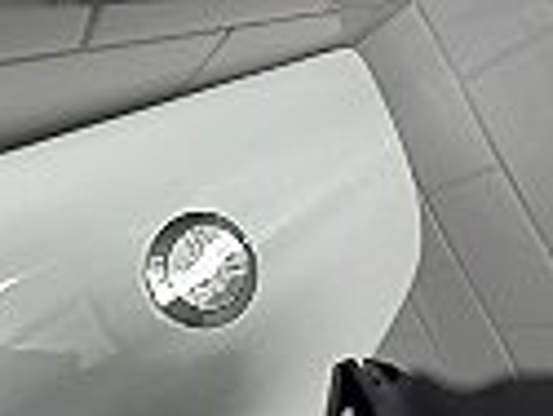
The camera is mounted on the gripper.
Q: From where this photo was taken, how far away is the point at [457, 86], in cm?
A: Approx. 33.9 cm.
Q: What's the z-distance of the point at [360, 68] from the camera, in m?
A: Approx. 0.363 m.
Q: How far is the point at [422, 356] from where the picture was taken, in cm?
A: Approx. 46.9 cm.
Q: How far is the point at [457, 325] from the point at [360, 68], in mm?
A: Approx. 285 mm.
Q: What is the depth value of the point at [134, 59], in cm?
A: Approx. 20.2 cm.
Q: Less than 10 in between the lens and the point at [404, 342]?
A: No.
